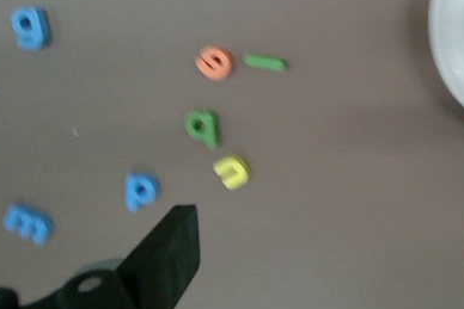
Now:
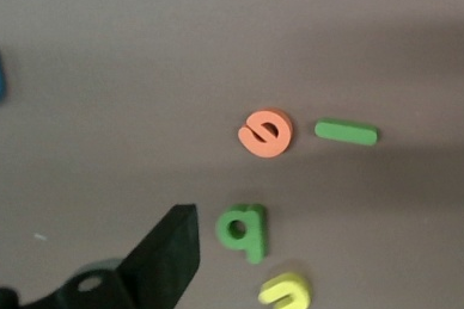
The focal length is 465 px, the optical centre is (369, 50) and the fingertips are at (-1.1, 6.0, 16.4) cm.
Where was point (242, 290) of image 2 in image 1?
[204, 166]
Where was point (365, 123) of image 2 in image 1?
[277, 56]
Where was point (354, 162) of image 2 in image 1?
[272, 82]
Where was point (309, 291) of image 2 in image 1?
[248, 169]
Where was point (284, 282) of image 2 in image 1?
[230, 161]
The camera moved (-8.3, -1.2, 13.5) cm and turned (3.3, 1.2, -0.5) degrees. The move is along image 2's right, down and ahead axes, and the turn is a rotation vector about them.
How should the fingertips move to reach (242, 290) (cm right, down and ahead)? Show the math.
Match in image 1: (204, 166)
Lens distortion: small
Corrected for the turn = (204, 166) rotated by (-3.3, -1.2, 0.5) degrees = (189, 194)
Disparity in y = 194 − 290 = -96 px
Pixels from centre = 194 − 50 = 144 px
Depth = (focal length × move down − pixels from centre × move ahead) / disparity = (465 × (-1.2) − 144 × 13.5) / (-96) = (-558 − 1944) / (-96) = -2502 / (-96) = 26.1 cm
Right of the camera ≈ -7.2 cm
Down from the camera ≈ 13.7 cm
Offset = (right, down, depth) − fingertips = (-7.2, 13.7, 26.1) − (-1.1, 6.0, 16.4) = (-6.1, 7.7, 9.7) cm
Between the fingers? no
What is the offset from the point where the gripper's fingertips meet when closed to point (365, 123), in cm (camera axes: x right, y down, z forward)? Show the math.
Match in image 1: (277, 56)
Lens distortion: small
Corrected for the turn = (277, 56) rotated by (-3.3, -1.2, 0.5) degrees = (266, 82)
Disparity in x = 266 − 365 = -99 px
Pixels from centre = 266 − 369 = -103 px
Depth = (focal length × move right − pixels from centre × move ahead) / disparity = (465 × (-8.3) − (-103) × 13.5) / (-99) = (-3859.5 − (-1390.5)) / (-99) = -2469 / (-99) = 24.9 cm
Right of the camera = (x − centre x) × depth / focal length = (365 − 369) × 24.9 / 465 = -0.2 cm
Down from the camera = (y − centre y) × depth / focal length = (123 − 50) × 24.9 / 465 = 3.9 cm
Offset = (right, down, depth) − fingertips = (-0.2, 3.9, 24.9) − (-1.1, 6.0, 16.4) = (0.9, -2.1, 8.5) cm
Between the fingers? no
